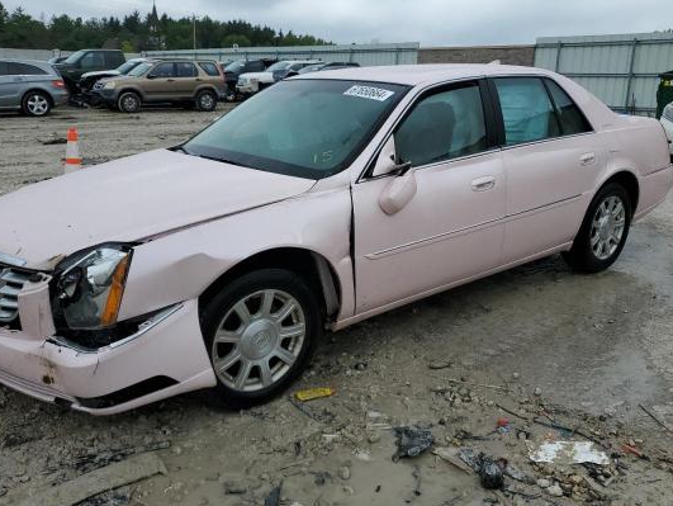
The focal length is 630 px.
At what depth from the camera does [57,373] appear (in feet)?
8.55

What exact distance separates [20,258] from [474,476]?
2.15 m

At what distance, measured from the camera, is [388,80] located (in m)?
3.88

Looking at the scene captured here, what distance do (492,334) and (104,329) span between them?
245 centimetres

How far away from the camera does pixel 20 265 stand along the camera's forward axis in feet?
8.75

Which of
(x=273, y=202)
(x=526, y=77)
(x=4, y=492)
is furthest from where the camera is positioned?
(x=526, y=77)

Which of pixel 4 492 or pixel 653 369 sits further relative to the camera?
pixel 653 369

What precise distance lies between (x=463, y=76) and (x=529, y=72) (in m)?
0.77

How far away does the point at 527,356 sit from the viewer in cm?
380

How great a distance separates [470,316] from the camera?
4329 mm

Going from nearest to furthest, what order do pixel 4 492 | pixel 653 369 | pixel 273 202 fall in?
pixel 4 492
pixel 273 202
pixel 653 369

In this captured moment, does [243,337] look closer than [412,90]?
Yes

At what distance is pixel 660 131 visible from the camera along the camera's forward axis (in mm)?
5355

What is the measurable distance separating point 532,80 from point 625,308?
1.76 m

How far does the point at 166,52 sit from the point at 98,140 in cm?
4195

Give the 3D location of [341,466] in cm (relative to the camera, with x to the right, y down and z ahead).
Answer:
(2, 93, 279)

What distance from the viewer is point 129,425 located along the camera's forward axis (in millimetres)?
3046

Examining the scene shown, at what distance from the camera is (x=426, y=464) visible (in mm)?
2815

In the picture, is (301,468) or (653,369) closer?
(301,468)

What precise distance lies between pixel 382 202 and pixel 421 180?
37cm

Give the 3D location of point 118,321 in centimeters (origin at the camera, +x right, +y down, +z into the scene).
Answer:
(-90, 28, 263)

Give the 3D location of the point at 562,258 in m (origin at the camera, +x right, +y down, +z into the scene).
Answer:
(1.94, 0.04, 5.44)

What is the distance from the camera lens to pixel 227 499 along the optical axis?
2575 millimetres
